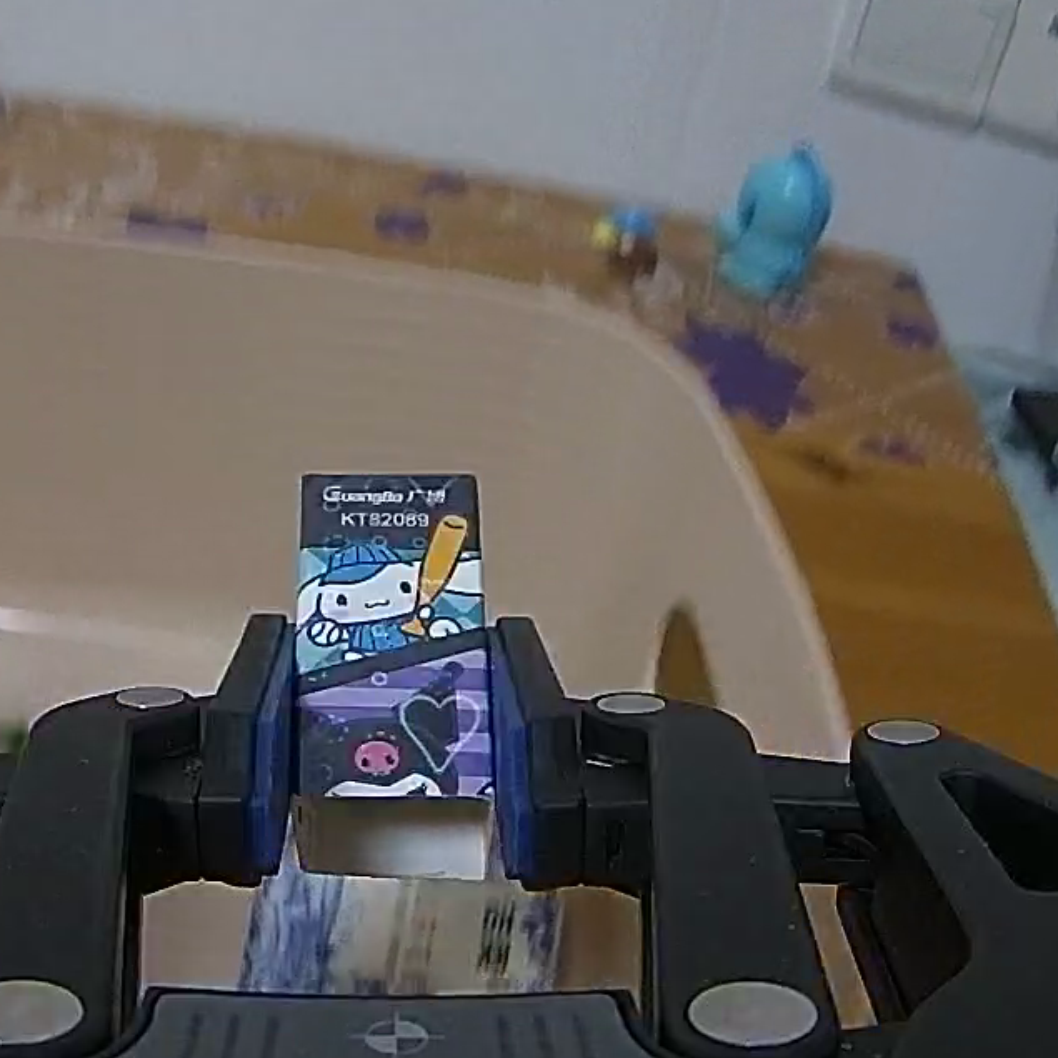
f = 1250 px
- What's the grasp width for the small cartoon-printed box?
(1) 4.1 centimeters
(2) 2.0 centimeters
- 2
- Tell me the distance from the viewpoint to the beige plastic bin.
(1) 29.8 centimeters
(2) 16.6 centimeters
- 1
